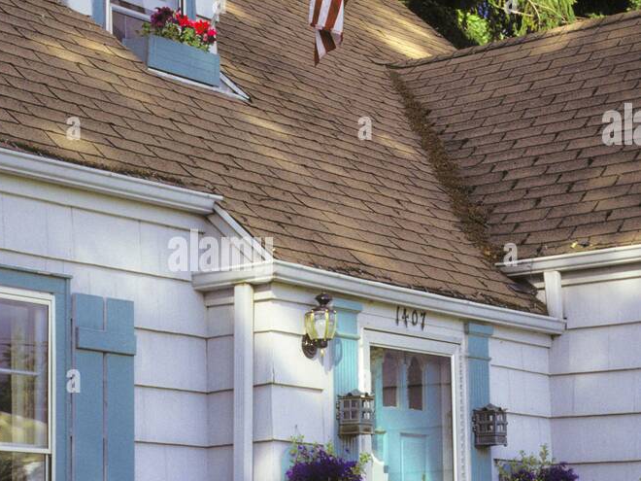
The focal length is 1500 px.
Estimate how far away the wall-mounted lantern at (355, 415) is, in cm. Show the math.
Edges: (356, 390), (356, 437)
Physical size: about 25.8 cm
Size in pixels = 437 - 390 = 47 px
Distance from the camera = focal length * physical size / size in pixels = 1500 * 25.8 / 47 = 823.4 cm
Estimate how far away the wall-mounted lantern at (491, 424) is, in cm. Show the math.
Edges: (489, 404), (489, 448)
Physical size: about 27.6 cm
Size in pixels = 448 - 404 = 44 px
Distance from the camera = focal length * physical size / size in pixels = 1500 * 27.6 / 44 = 940.9 cm
